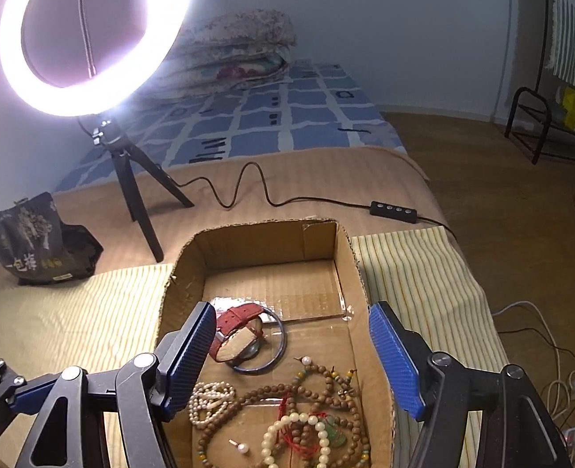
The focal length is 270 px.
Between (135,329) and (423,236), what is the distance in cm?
38.2

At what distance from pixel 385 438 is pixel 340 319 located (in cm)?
13.4

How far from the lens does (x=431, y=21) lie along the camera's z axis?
102.0 centimetres

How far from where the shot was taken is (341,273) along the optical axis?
0.281 m

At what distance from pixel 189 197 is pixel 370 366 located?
1.277 ft

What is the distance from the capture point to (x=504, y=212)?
80.5cm

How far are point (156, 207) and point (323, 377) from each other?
38.9 cm

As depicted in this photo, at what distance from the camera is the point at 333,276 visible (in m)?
0.297

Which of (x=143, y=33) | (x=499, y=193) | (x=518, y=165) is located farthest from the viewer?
(x=518, y=165)

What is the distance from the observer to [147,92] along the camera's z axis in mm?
912

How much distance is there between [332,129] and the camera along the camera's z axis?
0.614 meters

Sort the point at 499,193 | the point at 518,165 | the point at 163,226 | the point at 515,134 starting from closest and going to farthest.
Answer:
the point at 163,226
the point at 499,193
the point at 518,165
the point at 515,134

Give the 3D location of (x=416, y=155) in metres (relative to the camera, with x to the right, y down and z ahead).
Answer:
(0.588, -0.360, 1.107)

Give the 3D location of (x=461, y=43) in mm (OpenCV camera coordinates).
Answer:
(1029, -1141, 1075)

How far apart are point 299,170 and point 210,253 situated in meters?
0.239

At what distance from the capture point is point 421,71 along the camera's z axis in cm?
126.3

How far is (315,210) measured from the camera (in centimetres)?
39.3

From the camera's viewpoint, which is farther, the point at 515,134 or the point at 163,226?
the point at 515,134

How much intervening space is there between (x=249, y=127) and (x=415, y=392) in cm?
70.3

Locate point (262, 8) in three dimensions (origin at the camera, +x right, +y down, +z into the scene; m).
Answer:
(-0.138, -1.164, 1.046)

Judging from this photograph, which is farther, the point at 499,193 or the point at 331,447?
the point at 499,193

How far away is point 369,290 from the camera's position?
0.931ft

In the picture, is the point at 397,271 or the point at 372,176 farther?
the point at 372,176
